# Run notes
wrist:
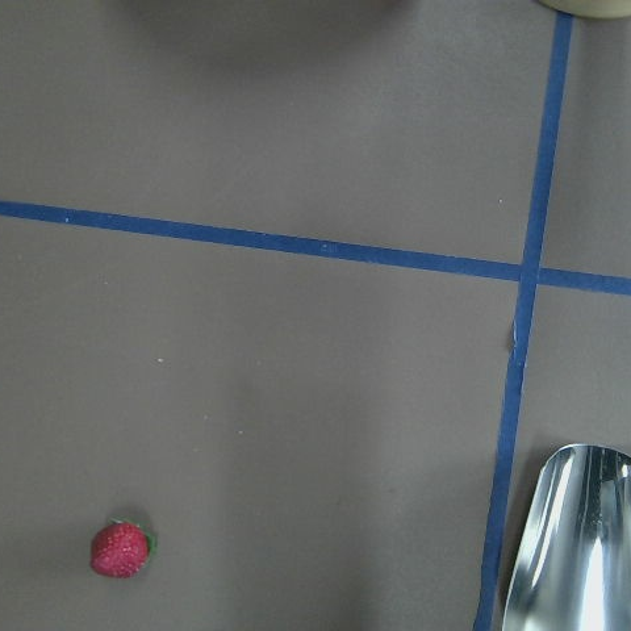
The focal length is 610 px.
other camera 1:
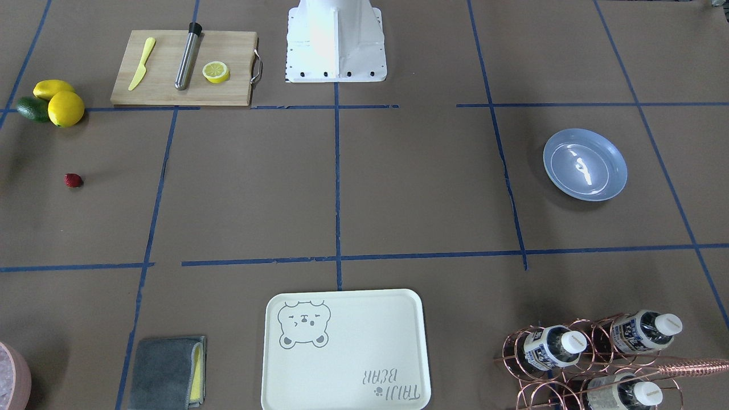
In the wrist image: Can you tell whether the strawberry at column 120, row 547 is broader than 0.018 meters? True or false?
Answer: true
